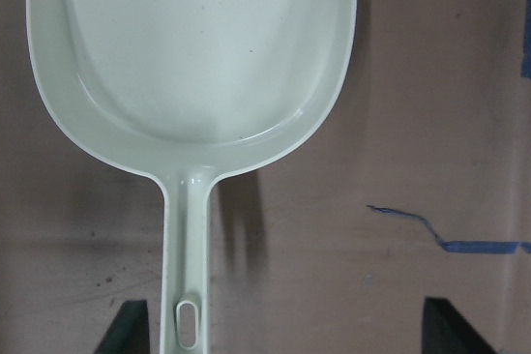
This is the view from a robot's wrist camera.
Query: If someone slid the white dustpan farther out on the gripper's same side, would it move left or right as seen by the camera?
Result: left
Query: Turn the image upside down: which of the handle or the white dustpan would now appear higher?
Result: the handle
Query: If the gripper is at the image centre, which way, right or left, must it move in the image to get away from the handle?
Result: right
Query: Which of the white dustpan or the handle has the larger y coordinate if y increases downward in the image?
Result: the handle
